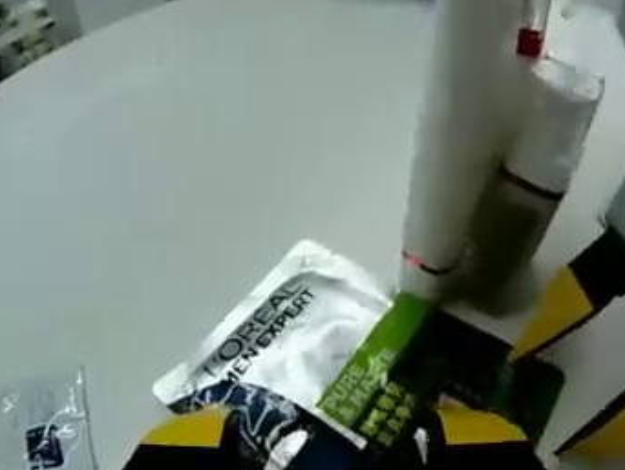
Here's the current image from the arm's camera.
**Depth of the surface at <307, 372> from the viewer? Roughly is fine.**
6 in.

**Please determine whether the surface at <353, 229> is closer to the camera than the surface at <300, 143>.**
Yep.

**Farther one, the surface at <165, 112> or the surface at <258, 395>?**
The surface at <165, 112>.

